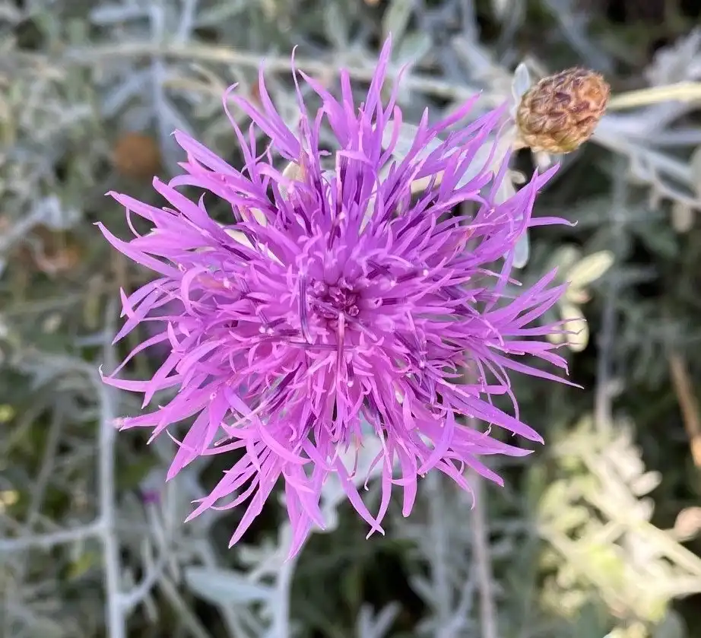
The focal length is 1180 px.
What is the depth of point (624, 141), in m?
0.164
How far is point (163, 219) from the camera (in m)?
0.123
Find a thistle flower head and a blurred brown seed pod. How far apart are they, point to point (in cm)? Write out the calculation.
Thistle flower head: at (336, 305), depth ≈ 12.6 cm
Blurred brown seed pod: at (562, 110), depth ≈ 12.9 cm
Difference in the image plane ≈ 3.3 cm
Depth difference = 12.9 − 12.6 = 0.3 cm
Total distance = √(difference in the image plane² + depth difference²) = √(3.3² + 0.3²) = 3.3 cm
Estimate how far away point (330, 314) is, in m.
0.126
